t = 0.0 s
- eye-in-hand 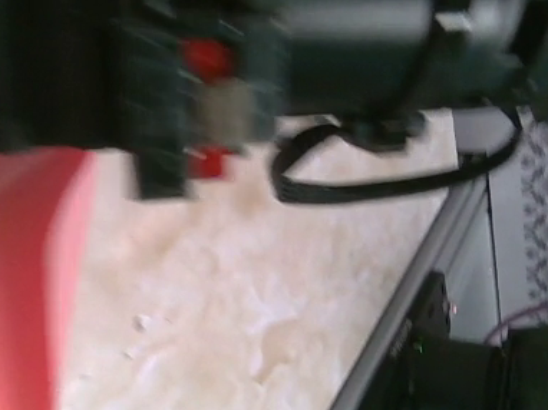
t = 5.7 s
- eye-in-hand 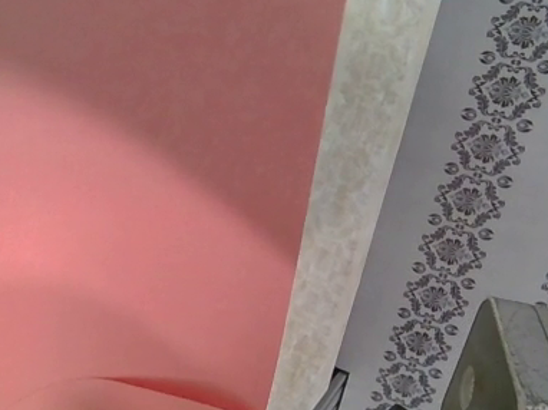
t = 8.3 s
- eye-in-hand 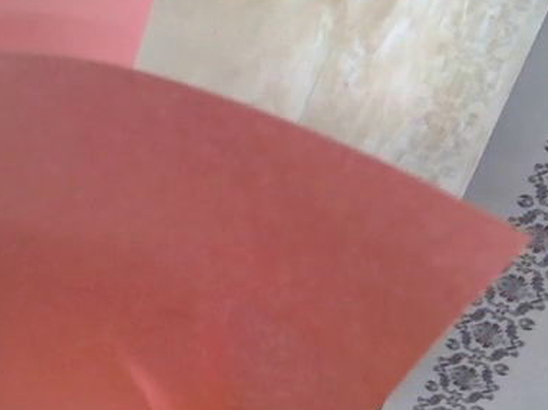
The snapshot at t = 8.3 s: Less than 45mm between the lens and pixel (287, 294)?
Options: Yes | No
No
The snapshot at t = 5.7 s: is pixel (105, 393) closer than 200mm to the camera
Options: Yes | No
Yes
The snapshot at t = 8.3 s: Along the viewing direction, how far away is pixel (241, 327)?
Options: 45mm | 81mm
81mm
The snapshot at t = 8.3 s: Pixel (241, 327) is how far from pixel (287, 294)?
9mm
